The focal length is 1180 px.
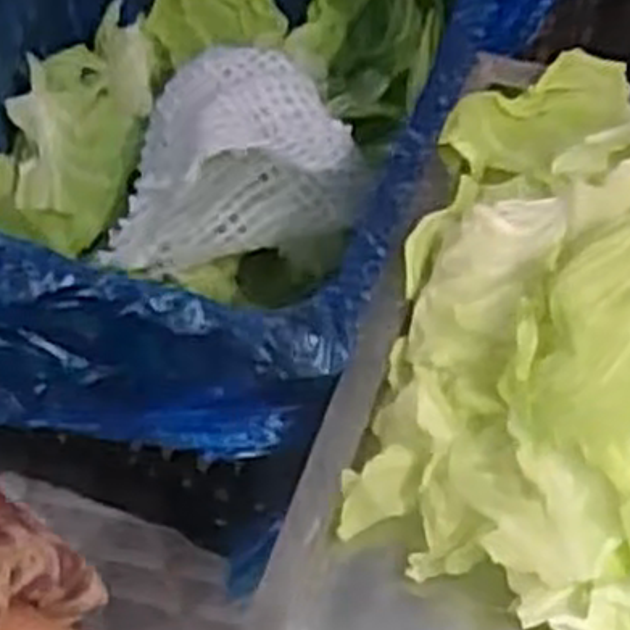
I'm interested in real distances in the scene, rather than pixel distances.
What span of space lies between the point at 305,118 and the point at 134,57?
279 mm

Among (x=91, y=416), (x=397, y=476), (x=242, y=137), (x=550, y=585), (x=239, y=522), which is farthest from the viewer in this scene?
(x=239, y=522)

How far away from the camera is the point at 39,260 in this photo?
22.31 inches

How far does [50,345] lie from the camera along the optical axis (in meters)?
0.602

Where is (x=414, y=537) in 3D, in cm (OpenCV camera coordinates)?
(4.6, 10.2, 53.2)

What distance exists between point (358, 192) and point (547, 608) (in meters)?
0.349

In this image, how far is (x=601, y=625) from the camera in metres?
0.472

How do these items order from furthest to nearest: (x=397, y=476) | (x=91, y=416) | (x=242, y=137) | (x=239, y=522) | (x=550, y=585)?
(x=239, y=522), (x=242, y=137), (x=91, y=416), (x=397, y=476), (x=550, y=585)

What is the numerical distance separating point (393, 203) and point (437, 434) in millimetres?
135

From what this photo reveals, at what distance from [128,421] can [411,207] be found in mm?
177

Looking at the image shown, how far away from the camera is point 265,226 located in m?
0.762

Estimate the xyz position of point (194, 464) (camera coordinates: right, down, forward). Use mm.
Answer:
(-79, 98, 769)

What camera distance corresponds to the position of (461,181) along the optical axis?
1.941ft

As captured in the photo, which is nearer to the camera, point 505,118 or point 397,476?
point 397,476

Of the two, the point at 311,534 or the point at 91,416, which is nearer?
the point at 311,534

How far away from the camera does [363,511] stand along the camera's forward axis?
514 mm

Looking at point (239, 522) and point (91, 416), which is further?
point (239, 522)

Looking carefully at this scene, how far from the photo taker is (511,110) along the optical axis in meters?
0.635

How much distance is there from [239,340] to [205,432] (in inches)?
2.30

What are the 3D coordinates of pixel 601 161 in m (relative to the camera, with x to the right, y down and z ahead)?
(0.135, -0.071, 0.560)

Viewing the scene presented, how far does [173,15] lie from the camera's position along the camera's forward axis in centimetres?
98.5

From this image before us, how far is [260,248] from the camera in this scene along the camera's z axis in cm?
77.0

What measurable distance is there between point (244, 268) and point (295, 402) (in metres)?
0.253
